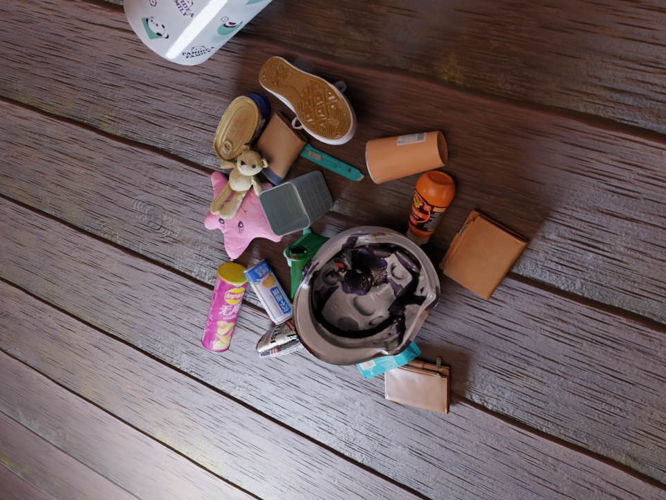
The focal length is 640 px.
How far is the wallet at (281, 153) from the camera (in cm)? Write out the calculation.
Endpoints: (298, 129), (266, 179)
Physical size ≈ 11.3 cm
Size in the image = √((298 − 266)² + (179 − 129)²) = 59 px
Depth = focal length × physical size ÷ size in the image = 640 × 11.3 ÷ 59 = 122.6 cm
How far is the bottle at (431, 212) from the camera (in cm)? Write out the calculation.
Endpoints: (444, 172), (407, 237)
Physical size ≈ 12.9 cm
Size in the image = √((444 − 407)² + (237 − 172)²) = 75 px
Depth = focal length × physical size ÷ size in the image = 640 × 12.9 ÷ 75 = 110.1 cm
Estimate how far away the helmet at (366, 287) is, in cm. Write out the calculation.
Endpoints: (294, 296), (439, 296)
Physical size ≈ 25.6 cm
Size in the image = 439 − 294 = 145 px
Depth = focal length × physical size ÷ size in the image = 640 × 25.6 ÷ 145 = 113.0 cm
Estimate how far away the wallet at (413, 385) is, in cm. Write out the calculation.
Endpoints: (384, 385), (449, 385)
Physical size ≈ 12.8 cm
Size in the image = 449 − 384 = 65 px
Depth = focal length × physical size ÷ size in the image = 640 × 12.8 ÷ 65 = 126.0 cm
